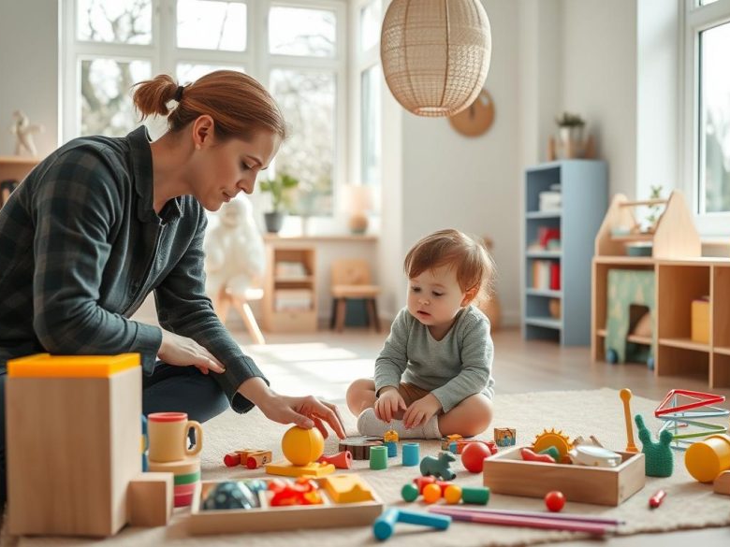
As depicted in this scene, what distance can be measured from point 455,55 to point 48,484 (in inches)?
108

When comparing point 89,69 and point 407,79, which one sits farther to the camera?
point 89,69

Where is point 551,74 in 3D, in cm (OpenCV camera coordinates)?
(118, -126, 578)

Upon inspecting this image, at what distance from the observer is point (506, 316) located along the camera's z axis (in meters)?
6.25

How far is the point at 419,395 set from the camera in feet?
8.28

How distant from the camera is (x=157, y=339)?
1776 millimetres

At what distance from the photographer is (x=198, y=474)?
1.74 m

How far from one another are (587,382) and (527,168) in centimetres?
217

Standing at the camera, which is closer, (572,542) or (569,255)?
(572,542)

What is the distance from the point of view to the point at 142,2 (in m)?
6.55

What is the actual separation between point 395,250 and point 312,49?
1.80 m

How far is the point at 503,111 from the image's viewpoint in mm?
6091

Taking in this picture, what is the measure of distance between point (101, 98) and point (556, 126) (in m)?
3.10

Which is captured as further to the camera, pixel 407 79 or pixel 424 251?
pixel 407 79

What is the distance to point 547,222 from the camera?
18.8 ft

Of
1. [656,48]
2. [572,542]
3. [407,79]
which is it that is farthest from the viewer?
[656,48]

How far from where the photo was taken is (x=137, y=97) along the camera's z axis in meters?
1.83

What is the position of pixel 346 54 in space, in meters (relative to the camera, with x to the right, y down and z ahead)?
(-0.14, -1.66, 7.02)

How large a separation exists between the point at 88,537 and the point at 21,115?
426cm

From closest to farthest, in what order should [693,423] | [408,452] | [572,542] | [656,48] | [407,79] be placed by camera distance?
[572,542] < [408,452] < [693,423] < [407,79] < [656,48]

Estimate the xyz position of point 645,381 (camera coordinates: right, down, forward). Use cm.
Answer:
(115, 44, 376)

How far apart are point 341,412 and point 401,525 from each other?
128 cm

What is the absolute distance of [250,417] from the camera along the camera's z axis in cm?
278
